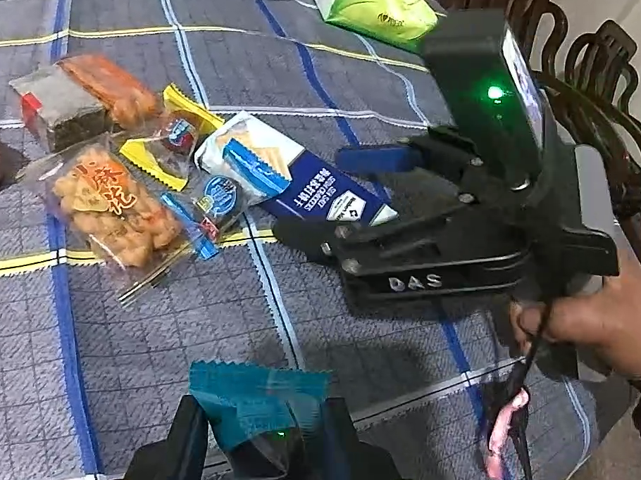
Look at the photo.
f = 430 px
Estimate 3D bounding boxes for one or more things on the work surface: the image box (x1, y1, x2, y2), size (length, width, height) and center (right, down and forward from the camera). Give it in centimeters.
1. clear bag of snacks: [18, 135, 197, 301]; [10.5, 4.4, 2.1]; [-11.0, -2.4, 19.8] cm

